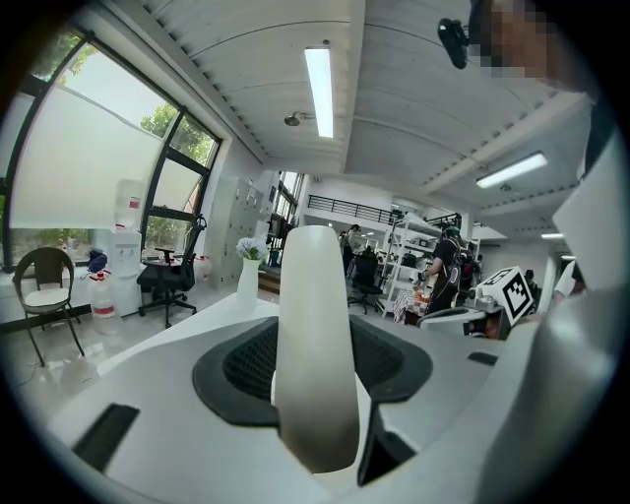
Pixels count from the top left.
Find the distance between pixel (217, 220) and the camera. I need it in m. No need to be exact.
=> roughly 2.12 metres
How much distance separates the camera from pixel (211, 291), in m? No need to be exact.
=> roughly 1.99 metres
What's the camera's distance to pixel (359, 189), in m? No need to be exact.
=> roughly 4.77 metres
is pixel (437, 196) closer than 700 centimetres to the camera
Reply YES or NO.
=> YES
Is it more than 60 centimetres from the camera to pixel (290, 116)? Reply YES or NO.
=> YES
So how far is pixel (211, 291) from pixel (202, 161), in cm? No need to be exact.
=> roughly 218 centimetres
